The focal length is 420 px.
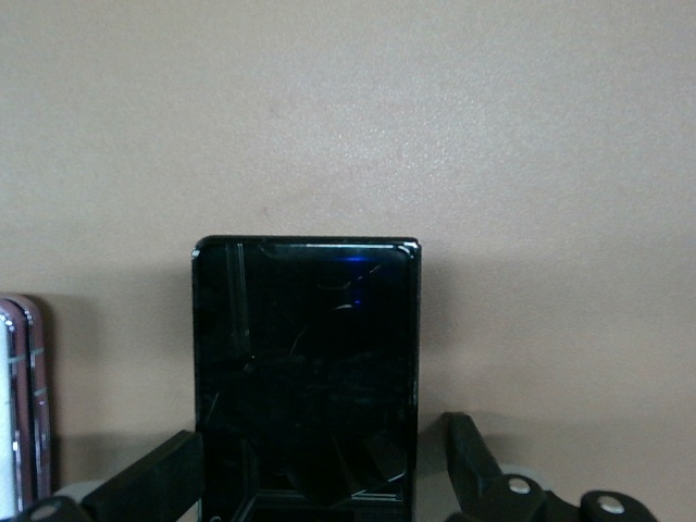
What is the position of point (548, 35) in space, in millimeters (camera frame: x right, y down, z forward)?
(62, -72, 131)

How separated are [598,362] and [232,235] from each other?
0.13m

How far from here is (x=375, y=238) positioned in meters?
0.13

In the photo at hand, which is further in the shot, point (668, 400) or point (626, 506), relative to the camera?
point (668, 400)

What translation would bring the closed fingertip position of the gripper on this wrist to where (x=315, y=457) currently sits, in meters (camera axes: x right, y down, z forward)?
(-0.001, -0.003, -0.035)

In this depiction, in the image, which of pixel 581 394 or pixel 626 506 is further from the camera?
pixel 581 394

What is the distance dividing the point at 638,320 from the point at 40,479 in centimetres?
20.5

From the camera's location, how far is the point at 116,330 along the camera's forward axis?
14.2 cm

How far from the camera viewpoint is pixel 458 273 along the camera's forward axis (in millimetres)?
139

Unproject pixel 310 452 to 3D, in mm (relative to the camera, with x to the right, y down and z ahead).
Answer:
(-13, 58, 130)

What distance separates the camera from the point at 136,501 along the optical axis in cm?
10.7

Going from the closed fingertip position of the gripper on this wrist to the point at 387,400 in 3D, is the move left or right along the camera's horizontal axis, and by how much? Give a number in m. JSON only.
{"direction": "right", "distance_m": 0.021}

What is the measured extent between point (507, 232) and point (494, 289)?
1.9cm

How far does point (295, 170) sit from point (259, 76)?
0.03m

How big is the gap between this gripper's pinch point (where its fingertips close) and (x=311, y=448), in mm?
35

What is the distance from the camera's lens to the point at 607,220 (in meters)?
0.14

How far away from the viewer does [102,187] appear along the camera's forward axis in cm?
13.7

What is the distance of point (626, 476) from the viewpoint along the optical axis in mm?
145

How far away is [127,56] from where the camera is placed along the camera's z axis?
13.3cm

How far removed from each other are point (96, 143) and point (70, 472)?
0.11 metres

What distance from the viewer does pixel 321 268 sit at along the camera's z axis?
0.13 m

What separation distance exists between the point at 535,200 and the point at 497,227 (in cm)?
1.5

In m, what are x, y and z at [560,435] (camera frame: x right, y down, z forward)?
(0.072, 0.058, 0.144)
